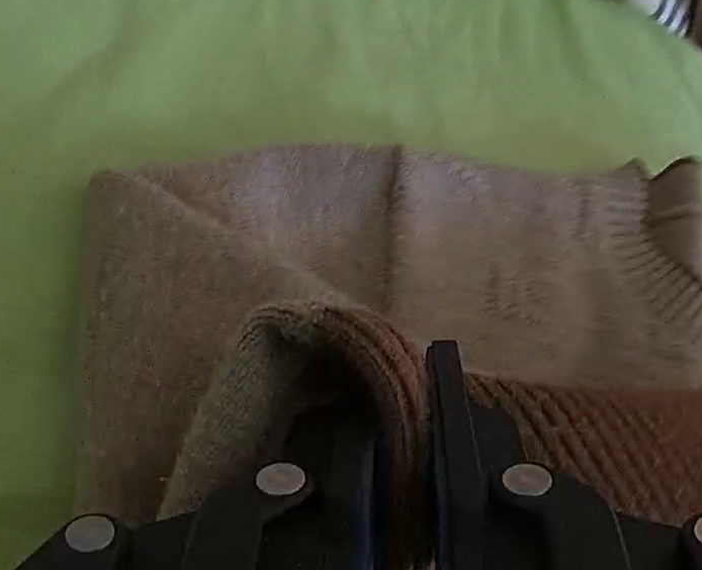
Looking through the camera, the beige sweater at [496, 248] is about 19.0 centimeters away.
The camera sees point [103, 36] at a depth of 16.4 centimeters.
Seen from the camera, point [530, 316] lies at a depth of 18.6 centimeters.
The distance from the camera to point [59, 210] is 14.1 centimeters.
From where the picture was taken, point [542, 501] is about 7.2 centimeters away.
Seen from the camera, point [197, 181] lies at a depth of 15.4 centimeters.
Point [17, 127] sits 14.3 centimeters from the camera.
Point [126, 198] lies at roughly 13.8 centimeters from the camera.
